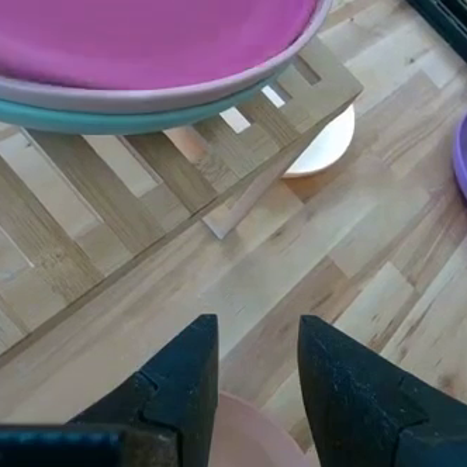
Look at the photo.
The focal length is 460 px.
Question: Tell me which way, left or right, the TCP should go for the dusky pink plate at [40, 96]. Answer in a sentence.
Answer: Relative to the end effector, the dusky pink plate at [40, 96] falls on the left.

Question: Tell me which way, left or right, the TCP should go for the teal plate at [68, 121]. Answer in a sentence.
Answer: Relative to the end effector, the teal plate at [68, 121] falls on the left.

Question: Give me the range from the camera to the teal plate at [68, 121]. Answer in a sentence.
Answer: The camera depth at the teal plate at [68, 121] is 13.4 cm.

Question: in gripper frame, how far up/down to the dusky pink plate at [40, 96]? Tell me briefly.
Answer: Shift 5.4 cm up.

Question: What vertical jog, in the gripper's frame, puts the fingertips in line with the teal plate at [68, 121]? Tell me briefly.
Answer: It's 4.7 cm up.

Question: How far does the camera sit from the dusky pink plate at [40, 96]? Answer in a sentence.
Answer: The dusky pink plate at [40, 96] sits 12.4 cm from the camera.

